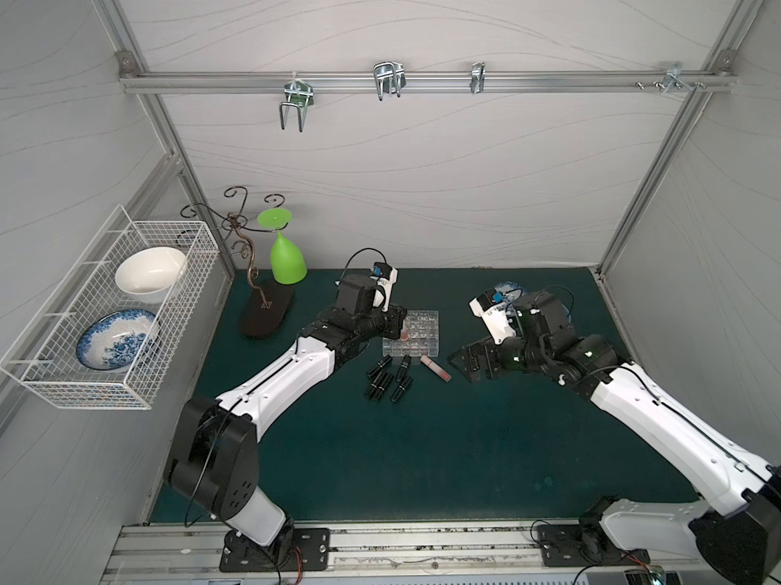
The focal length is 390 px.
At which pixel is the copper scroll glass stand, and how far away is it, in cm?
(265, 313), 111.4 cm
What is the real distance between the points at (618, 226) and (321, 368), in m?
1.004
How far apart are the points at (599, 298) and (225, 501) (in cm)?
111.4
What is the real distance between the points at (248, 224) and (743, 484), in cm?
93.1
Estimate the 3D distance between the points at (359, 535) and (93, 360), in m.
0.566
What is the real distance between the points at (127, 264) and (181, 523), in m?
0.513
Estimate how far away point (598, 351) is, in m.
0.534
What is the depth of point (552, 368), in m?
0.551
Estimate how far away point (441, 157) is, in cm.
98.7
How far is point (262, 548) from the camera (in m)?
0.626
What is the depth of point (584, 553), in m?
0.732
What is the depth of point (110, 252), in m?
0.712
